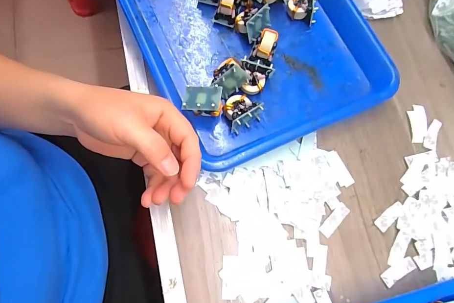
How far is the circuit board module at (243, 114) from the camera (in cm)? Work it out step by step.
Endpoints: (222, 109), (263, 109)
True size ~ 4.4 cm
Apparent size = 263 - 222 = 41 px
Focal length ~ 280 px
Distance from the camera = focal length * true size / apparent size = 280 * 4.4 / 41 = 30.0 cm
